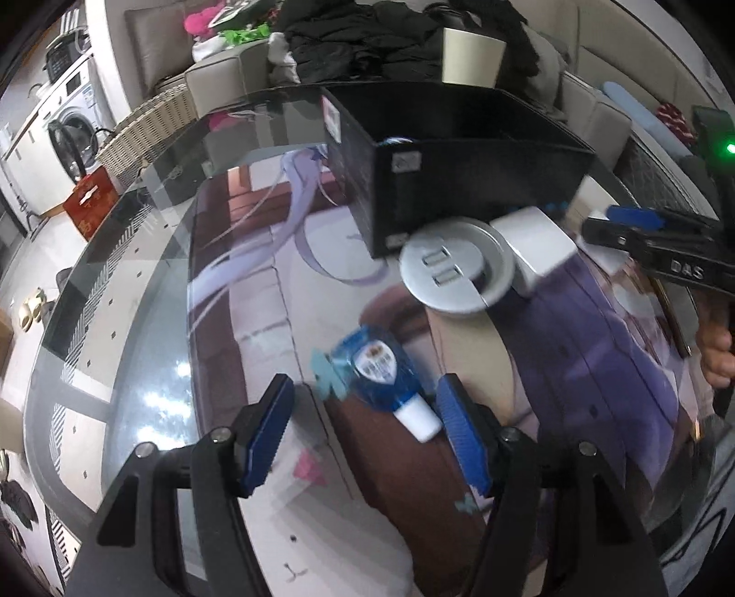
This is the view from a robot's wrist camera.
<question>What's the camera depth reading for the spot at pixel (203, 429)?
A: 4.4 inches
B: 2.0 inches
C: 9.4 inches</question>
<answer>A</answer>
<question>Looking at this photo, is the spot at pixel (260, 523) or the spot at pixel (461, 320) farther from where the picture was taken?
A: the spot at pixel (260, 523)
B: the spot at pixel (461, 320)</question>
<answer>B</answer>
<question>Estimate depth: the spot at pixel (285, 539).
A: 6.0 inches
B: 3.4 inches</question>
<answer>B</answer>
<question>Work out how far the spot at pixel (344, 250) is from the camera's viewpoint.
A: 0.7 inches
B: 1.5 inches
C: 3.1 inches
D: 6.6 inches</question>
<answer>D</answer>
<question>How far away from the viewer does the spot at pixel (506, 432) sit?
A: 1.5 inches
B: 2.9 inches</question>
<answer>B</answer>
